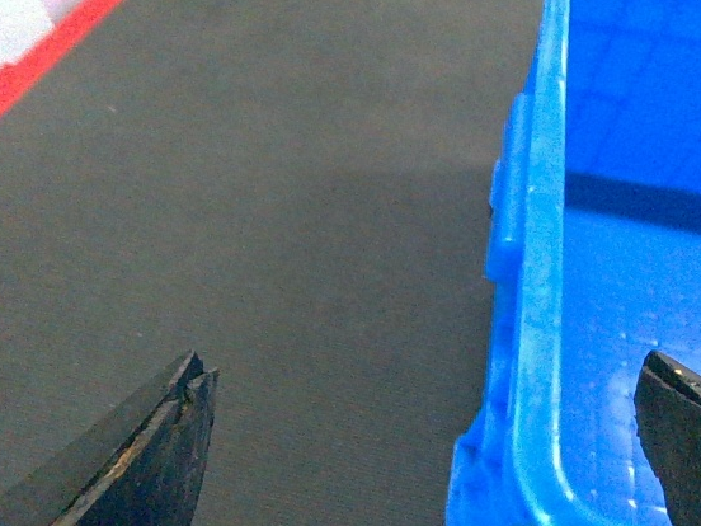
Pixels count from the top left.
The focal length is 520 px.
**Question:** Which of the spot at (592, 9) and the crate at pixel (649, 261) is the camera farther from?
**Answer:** crate at pixel (649, 261)

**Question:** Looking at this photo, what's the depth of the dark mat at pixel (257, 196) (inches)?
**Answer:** 17.1

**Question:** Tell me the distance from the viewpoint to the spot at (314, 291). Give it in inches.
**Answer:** 14.8

